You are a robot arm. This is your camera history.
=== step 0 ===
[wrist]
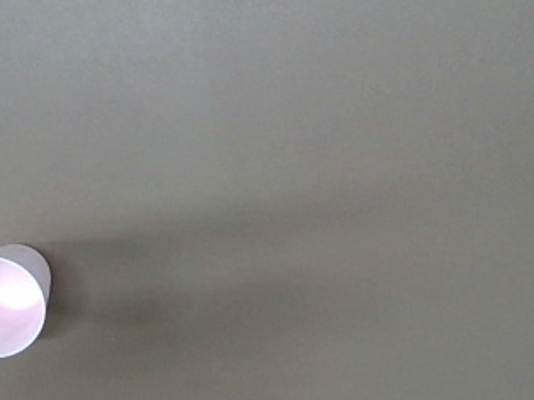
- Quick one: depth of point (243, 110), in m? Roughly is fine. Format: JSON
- {"result_m": 0.54}
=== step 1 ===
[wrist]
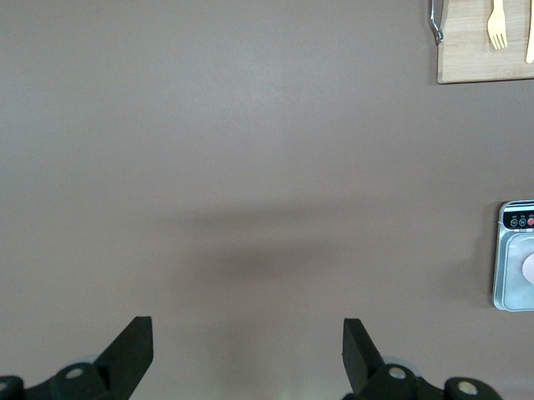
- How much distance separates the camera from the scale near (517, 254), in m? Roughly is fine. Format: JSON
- {"result_m": 0.55}
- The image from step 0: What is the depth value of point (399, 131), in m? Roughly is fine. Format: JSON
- {"result_m": 0.56}
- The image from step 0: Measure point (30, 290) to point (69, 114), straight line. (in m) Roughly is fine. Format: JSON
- {"result_m": 0.15}
